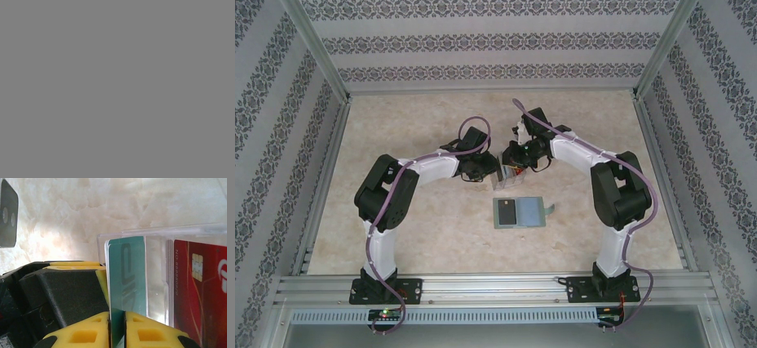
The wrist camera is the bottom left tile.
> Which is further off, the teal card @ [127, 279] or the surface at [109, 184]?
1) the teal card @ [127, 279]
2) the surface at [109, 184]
2
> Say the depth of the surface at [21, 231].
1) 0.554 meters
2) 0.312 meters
2
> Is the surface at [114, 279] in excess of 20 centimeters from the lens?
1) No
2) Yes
1
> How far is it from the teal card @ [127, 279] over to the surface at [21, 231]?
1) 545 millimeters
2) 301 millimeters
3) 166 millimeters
2
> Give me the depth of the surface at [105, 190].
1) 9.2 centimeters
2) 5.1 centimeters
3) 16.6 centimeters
3
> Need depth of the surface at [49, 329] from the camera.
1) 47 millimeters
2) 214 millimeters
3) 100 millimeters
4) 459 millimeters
3
